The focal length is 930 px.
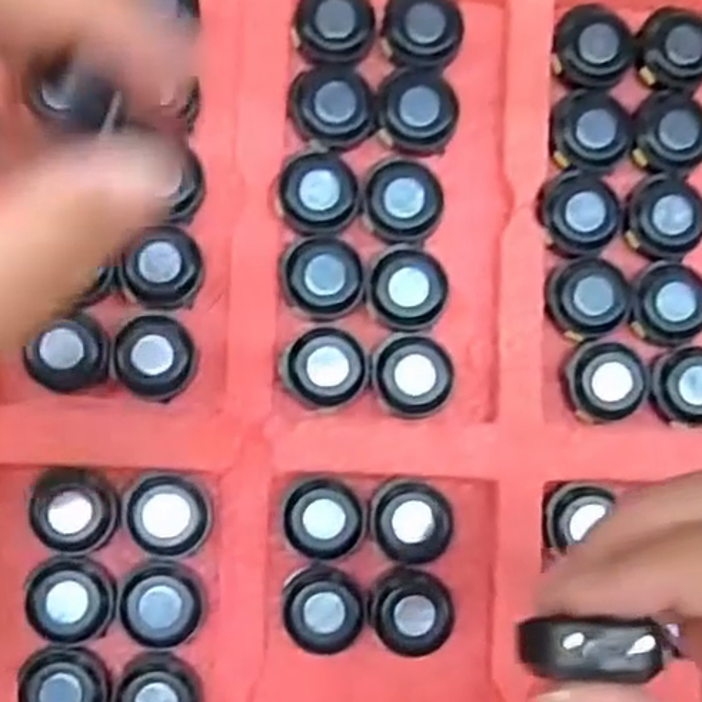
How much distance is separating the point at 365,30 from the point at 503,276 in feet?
0.33

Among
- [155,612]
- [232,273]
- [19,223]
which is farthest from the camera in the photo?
[232,273]

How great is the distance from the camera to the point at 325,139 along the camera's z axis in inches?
13.43

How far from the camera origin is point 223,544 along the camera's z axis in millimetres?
319

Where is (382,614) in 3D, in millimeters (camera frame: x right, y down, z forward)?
(11, 91, 312)

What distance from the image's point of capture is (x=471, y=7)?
1.178ft

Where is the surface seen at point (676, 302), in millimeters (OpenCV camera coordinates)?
(117, -16, 338)

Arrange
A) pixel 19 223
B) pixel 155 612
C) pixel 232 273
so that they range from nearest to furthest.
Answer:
pixel 19 223
pixel 155 612
pixel 232 273

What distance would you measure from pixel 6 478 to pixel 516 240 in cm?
20.1

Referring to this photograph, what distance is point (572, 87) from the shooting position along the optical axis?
1.164ft

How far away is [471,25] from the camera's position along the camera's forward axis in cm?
36.0

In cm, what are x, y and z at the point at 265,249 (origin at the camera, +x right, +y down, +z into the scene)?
(-3.1, -3.5, 33.7)

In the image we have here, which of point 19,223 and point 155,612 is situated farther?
point 155,612

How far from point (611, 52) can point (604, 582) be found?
235 mm

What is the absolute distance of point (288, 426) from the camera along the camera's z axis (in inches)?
12.67

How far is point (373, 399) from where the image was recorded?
32.8cm

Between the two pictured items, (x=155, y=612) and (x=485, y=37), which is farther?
(x=485, y=37)

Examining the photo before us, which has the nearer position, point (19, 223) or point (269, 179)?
point (19, 223)

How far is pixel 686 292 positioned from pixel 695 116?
0.07 meters

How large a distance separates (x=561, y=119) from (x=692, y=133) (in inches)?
1.90

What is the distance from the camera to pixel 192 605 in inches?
12.10

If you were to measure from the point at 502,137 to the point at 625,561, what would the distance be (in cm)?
20.8

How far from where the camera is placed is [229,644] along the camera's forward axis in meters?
0.32
